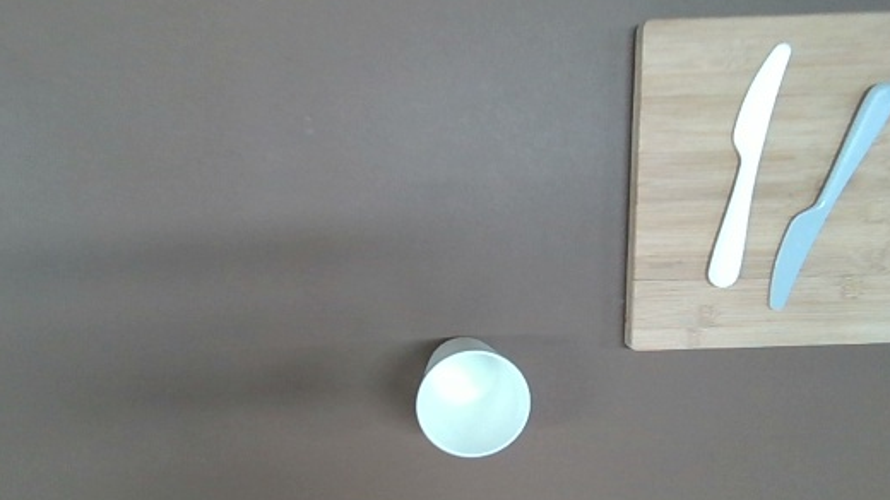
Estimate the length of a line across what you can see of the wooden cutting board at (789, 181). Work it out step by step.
Physical span ≈ 23.8 cm
Opposite edges: (789, 17), (789, 345)
Span in the image = 345 − 17 = 328 px
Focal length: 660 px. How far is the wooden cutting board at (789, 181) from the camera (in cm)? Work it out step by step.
Depth = focal length × physical span / span in the image = 660 × 23.8 / 328 = 47.9 cm
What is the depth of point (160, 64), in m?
0.477
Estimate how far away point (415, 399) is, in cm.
53.1
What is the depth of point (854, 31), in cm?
46.4
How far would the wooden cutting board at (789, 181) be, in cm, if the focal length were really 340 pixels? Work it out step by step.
Depth = focal length × physical span / span in the image = 340 × 23.8 / 328 = 24.7 cm
